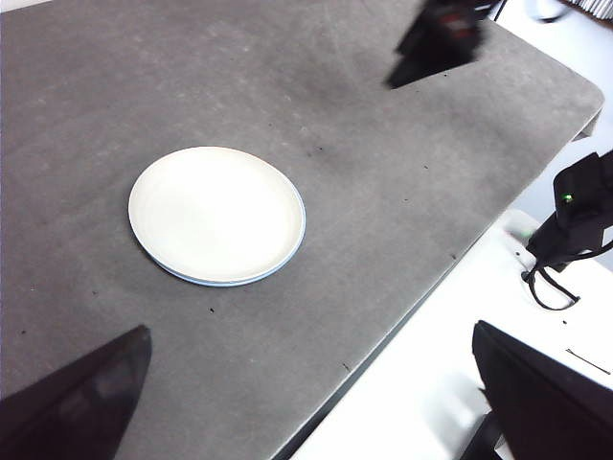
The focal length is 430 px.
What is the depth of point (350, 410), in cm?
44.3
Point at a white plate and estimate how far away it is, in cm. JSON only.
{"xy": [217, 216], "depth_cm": 53.7}
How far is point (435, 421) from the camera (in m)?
0.451
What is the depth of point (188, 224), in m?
0.523
